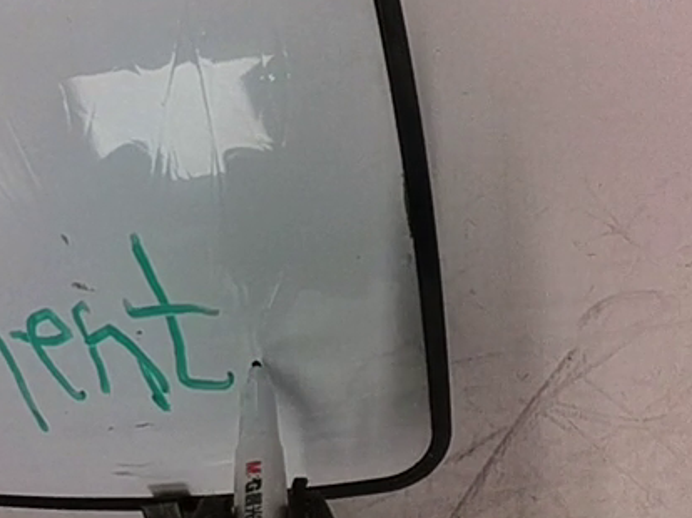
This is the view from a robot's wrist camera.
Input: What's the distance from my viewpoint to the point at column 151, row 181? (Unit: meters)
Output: 0.132 meters
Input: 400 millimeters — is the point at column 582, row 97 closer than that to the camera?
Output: Yes
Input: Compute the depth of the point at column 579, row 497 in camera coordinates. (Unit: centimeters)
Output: 18.0 centimeters
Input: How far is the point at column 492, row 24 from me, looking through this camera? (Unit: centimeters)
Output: 31.9 centimeters
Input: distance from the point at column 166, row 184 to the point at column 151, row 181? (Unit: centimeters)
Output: 0.4 centimeters
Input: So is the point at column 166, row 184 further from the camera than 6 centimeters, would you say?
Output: Yes
